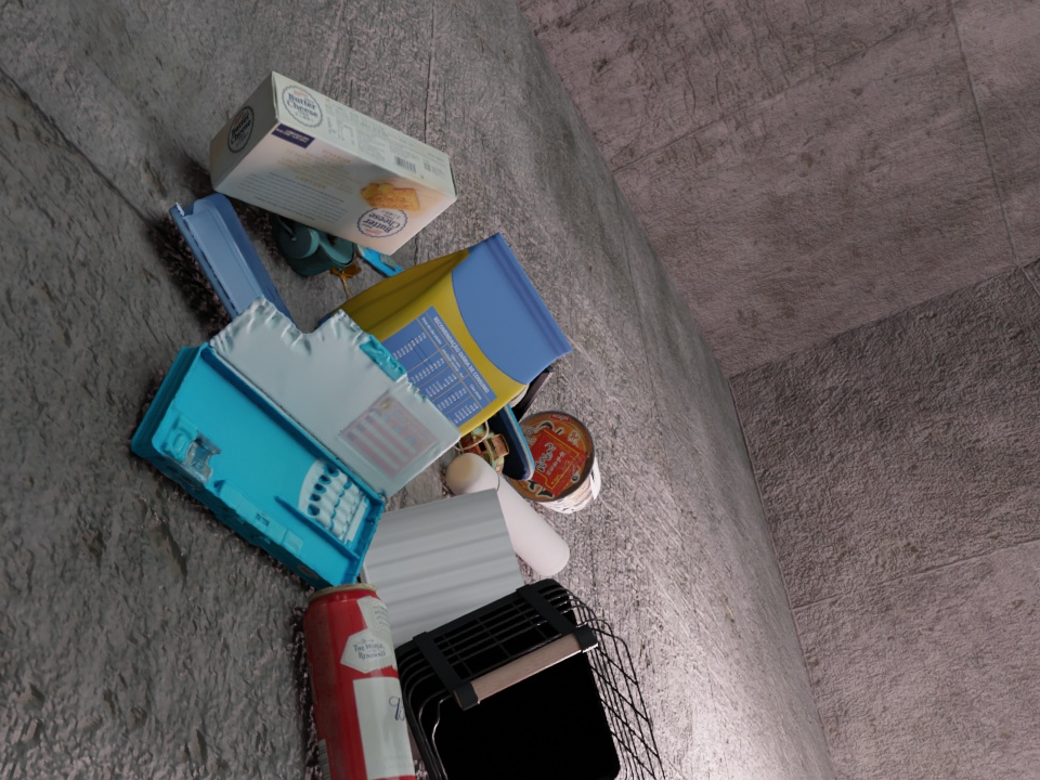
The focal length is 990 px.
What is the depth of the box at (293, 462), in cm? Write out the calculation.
Edge pixels: (181, 348), (389, 496)
Real size across the view: about 19.7 cm
Apparent size = sqrt((389 - 181)^2 + (496 - 348)^2) = 255 px
Distance from the camera = focal length * real size / apparent size = 990 * 19.7 / 255 = 76.5 cm
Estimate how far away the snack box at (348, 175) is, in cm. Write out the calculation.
Edge pixels: (227, 121), (434, 219)
Real size across the view: about 21.0 cm
Apparent size = sqrt((434 - 227)^2 + (219 - 121)^2) = 229 px
Distance from the camera = focal length * real size / apparent size = 990 * 21.0 / 229 = 90.8 cm
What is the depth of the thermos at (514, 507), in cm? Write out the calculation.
Edge pixels: (452, 460), (563, 569)
Real size across the view: about 18.3 cm
Apparent size = sqrt((563 - 452)^2 + (569 - 460)^2) = 156 px
Distance from the camera = focal length * real size / apparent size = 990 * 18.3 / 156 = 116.1 cm
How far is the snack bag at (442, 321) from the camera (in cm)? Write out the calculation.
Edge pixels: (401, 271), (496, 413)
Real size across the view: about 16.6 cm
Apparent size = sqrt((496 - 401)^2 + (413 - 271)^2) = 171 px
Distance from the camera = focal length * real size / apparent size = 990 * 16.6 / 171 = 96.1 cm
